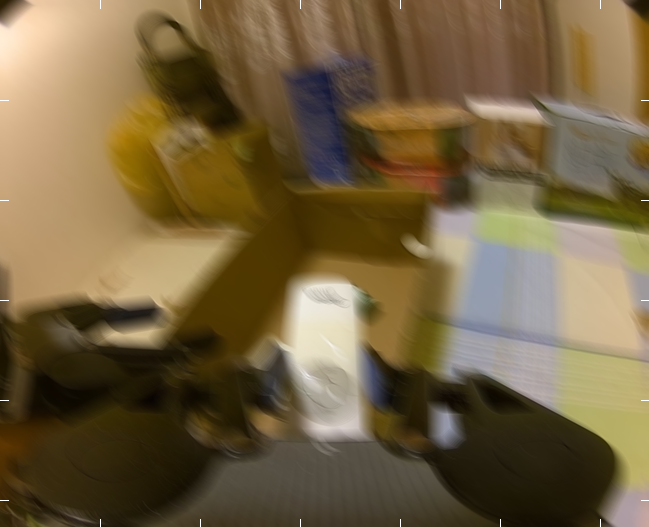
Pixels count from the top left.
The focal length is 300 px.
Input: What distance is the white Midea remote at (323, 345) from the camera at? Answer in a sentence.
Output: In camera coordinates, the white Midea remote at (323, 345) has a depth of 5.6 inches.
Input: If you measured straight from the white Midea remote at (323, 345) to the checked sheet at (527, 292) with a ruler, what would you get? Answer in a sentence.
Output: The real-world distance between the white Midea remote at (323, 345) and the checked sheet at (527, 292) is approximately 13.5 inches.
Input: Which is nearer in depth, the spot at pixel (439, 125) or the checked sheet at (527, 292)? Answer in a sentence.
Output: The spot at pixel (439, 125) and the checked sheet at (527, 292) differ in depth, and the closer of them is the checked sheet at (527, 292).
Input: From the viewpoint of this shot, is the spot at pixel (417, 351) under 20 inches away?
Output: Yes
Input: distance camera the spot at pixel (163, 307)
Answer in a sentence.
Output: From where the picture was taken, the spot at pixel (163, 307) is about 37.5 inches away.
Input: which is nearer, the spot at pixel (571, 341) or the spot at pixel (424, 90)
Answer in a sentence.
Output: From the camera's viewpoint, the closer of the spot at pixel (571, 341) and the spot at pixel (424, 90) is the spot at pixel (571, 341).
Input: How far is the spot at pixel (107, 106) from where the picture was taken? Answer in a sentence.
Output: The spot at pixel (107, 106) is at a depth of 42.2 inches.
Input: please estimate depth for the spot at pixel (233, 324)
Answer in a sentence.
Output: The spot at pixel (233, 324) lies at roughly 13.8 inches from the camera.
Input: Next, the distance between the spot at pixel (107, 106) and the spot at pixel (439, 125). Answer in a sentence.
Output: Taking depth into account, the spot at pixel (107, 106) and the spot at pixel (439, 125) are 62.9 inches apart.
